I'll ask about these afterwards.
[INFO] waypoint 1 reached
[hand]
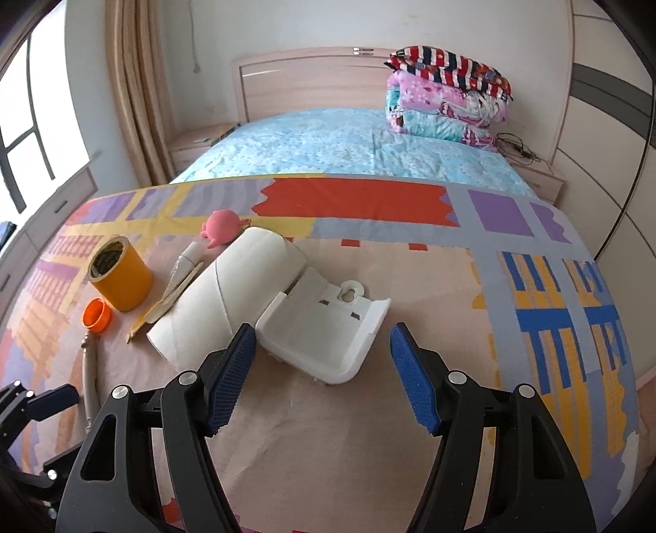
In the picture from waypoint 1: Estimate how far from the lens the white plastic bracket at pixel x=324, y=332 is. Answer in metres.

0.132 m

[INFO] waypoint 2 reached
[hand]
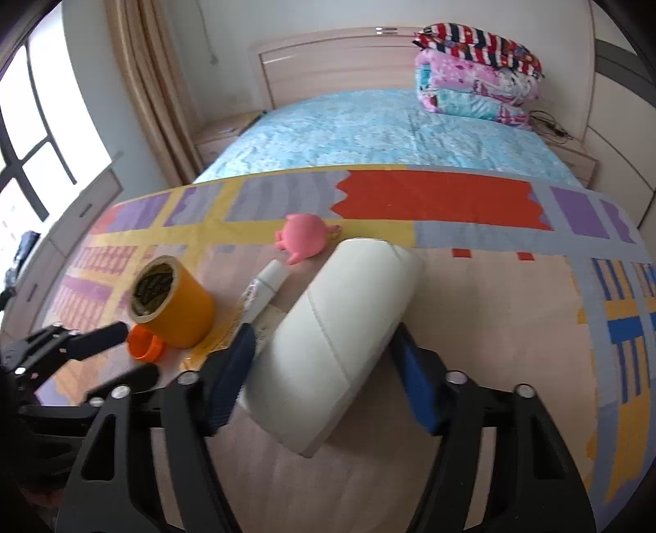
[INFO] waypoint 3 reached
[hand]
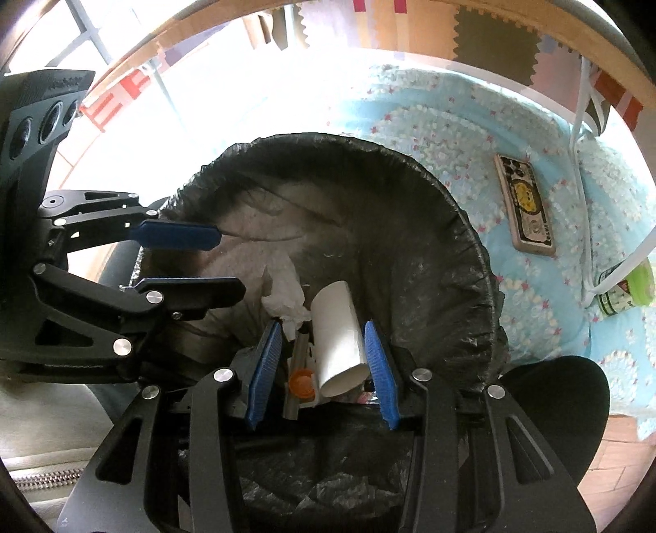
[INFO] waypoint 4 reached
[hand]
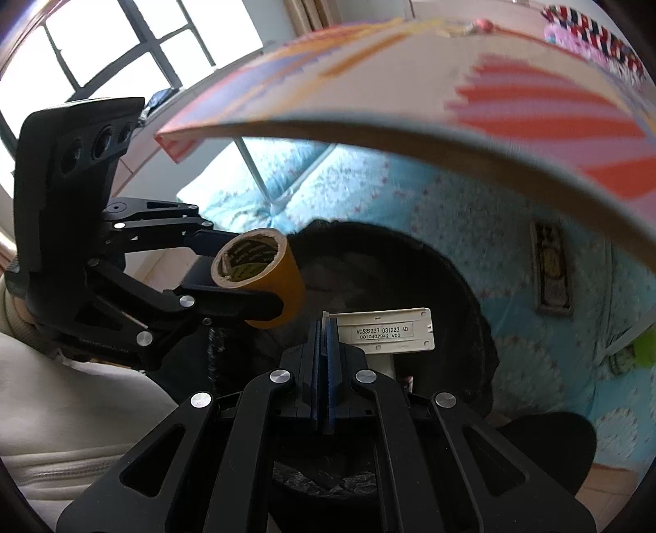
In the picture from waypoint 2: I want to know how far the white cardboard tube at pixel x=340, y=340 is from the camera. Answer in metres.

0.097 m

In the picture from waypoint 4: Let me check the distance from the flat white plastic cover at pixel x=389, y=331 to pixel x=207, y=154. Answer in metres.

1.563 m

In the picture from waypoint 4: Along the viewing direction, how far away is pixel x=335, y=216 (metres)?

0.434 m

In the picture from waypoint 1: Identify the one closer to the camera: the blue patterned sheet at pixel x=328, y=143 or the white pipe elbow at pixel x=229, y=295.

the white pipe elbow

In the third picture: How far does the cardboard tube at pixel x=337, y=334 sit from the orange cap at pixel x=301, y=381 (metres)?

0.069 m

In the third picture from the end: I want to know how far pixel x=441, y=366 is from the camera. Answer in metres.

0.080 m

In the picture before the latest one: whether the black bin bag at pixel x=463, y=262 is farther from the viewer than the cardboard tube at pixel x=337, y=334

no

